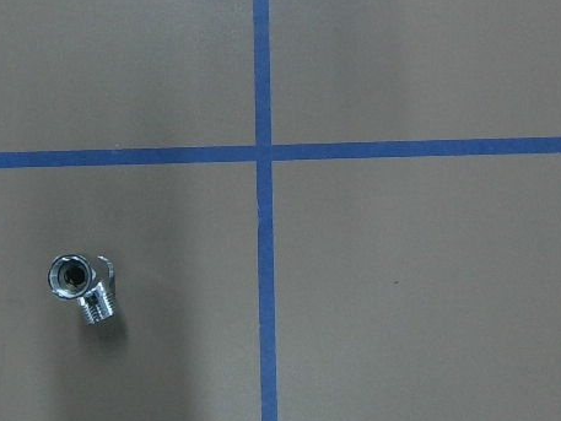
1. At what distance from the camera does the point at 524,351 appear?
roughly 37.0cm
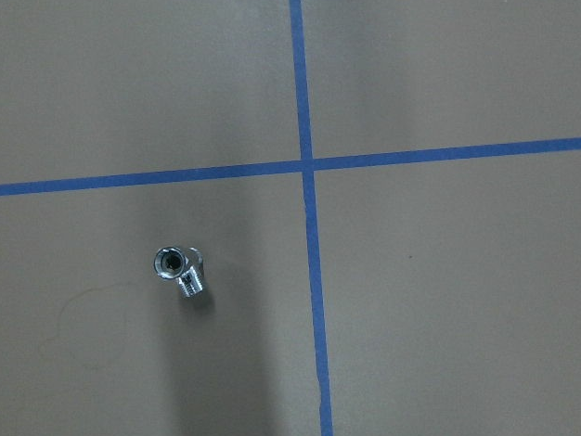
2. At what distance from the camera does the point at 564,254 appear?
roughly 36.0cm
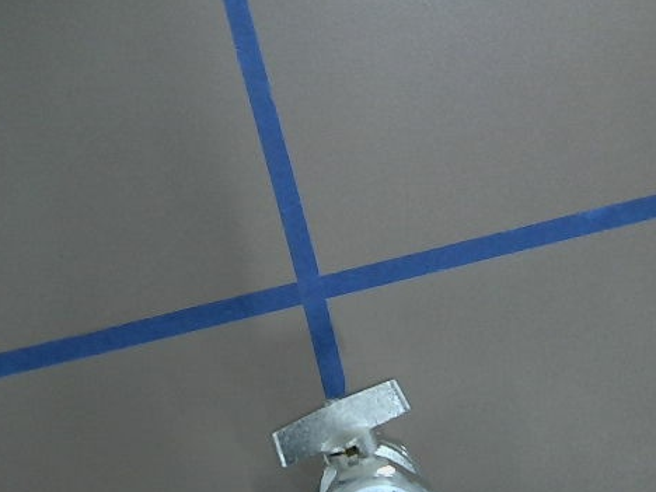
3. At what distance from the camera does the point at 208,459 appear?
roughly 27.4cm
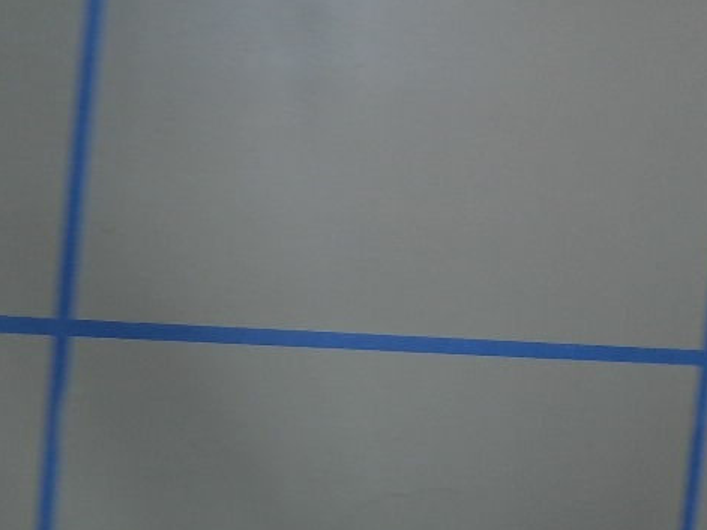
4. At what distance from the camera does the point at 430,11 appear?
roughly 41.5cm
